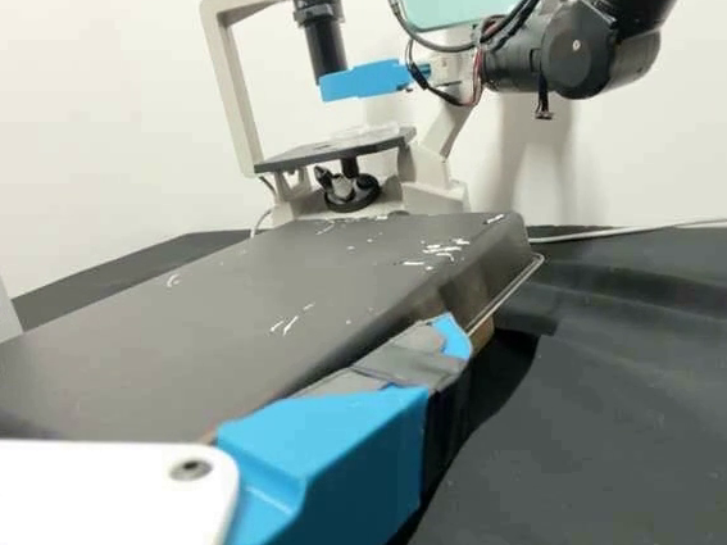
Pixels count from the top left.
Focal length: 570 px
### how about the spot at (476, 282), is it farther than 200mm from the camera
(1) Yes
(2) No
(1) Yes

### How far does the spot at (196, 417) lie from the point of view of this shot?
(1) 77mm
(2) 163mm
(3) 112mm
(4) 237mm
(4) 237mm

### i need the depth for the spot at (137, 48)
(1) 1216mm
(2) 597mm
(1) 1216mm

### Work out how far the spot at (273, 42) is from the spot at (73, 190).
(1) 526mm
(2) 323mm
(1) 526mm

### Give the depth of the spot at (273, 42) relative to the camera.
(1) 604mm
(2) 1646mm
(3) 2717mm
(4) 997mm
(4) 997mm

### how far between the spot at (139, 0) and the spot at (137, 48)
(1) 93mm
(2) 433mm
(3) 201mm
(1) 93mm

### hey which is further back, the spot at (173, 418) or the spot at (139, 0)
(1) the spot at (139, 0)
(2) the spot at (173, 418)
(1) the spot at (139, 0)

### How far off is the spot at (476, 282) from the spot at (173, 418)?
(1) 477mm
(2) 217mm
(2) 217mm

